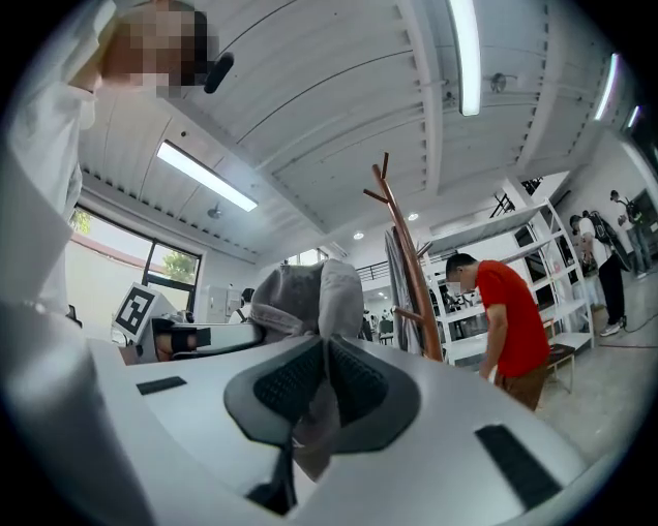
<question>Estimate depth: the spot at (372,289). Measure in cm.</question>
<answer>594.5 cm</answer>
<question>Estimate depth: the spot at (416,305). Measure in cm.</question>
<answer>40.9 cm</answer>
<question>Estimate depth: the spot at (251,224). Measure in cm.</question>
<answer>255.8 cm</answer>
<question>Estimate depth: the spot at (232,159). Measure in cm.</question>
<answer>130.0 cm</answer>
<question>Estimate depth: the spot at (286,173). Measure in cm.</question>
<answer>172.3 cm</answer>
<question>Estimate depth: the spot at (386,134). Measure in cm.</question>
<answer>135.1 cm</answer>
